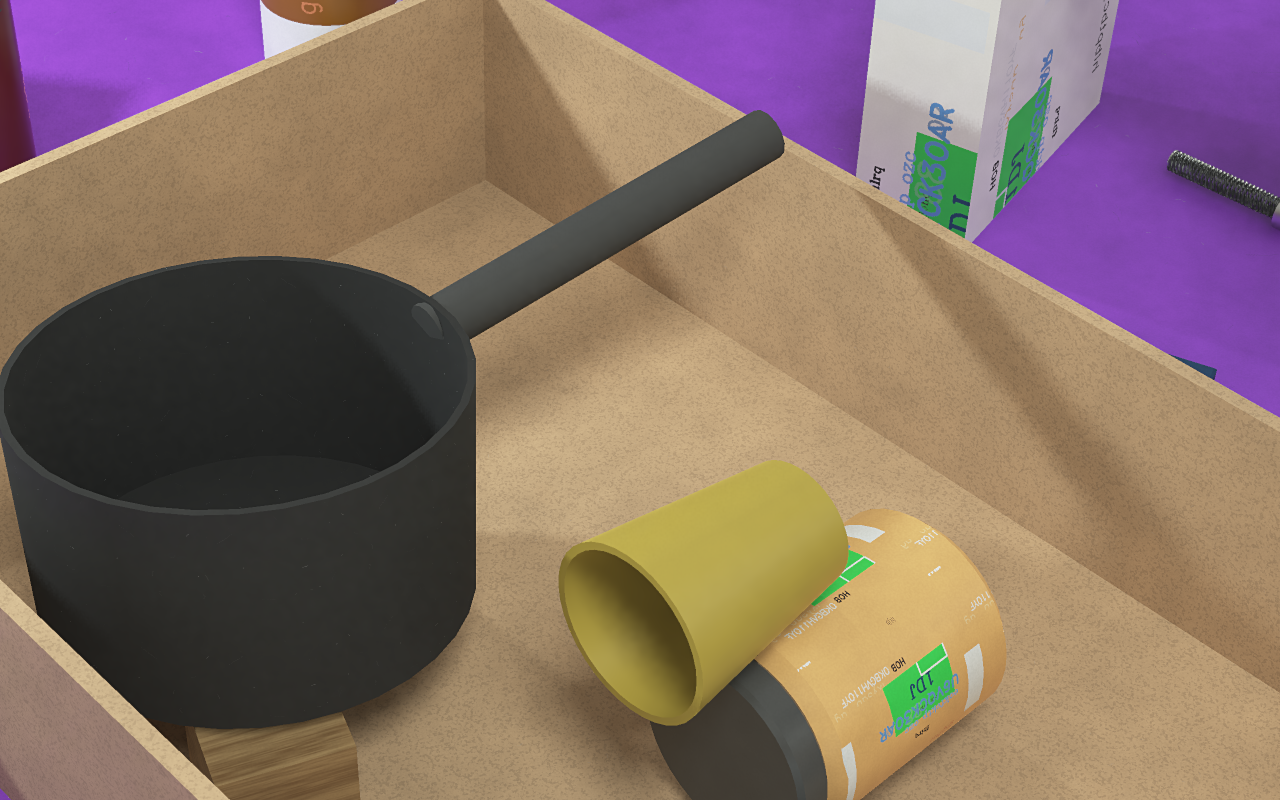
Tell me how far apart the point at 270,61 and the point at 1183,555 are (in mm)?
450

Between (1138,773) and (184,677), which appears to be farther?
(1138,773)

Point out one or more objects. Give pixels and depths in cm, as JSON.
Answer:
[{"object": "cup", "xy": [711, 579], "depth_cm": 72.6}, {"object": "pot", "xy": [280, 427], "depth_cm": 91.0}]

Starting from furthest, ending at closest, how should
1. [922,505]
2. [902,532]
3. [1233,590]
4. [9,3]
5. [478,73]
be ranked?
[478,73], [9,3], [922,505], [1233,590], [902,532]

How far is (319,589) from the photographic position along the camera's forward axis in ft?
2.49

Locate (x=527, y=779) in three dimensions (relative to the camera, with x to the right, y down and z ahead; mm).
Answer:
(-42, 142, 837)

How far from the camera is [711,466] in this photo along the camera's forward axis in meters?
0.98

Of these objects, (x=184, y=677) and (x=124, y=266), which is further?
(x=124, y=266)

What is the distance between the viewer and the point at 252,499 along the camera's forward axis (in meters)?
0.89

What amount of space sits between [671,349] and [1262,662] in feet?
1.00

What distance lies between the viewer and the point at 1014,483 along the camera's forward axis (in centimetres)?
94.4

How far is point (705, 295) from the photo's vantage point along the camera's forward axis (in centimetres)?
104.5

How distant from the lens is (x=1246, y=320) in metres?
1.07

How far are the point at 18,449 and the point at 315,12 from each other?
0.47 metres

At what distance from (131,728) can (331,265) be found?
0.764 feet

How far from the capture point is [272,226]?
1045 millimetres

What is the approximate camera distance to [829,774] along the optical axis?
777mm

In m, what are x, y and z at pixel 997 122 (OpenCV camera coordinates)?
(0.172, -0.134, 1.078)
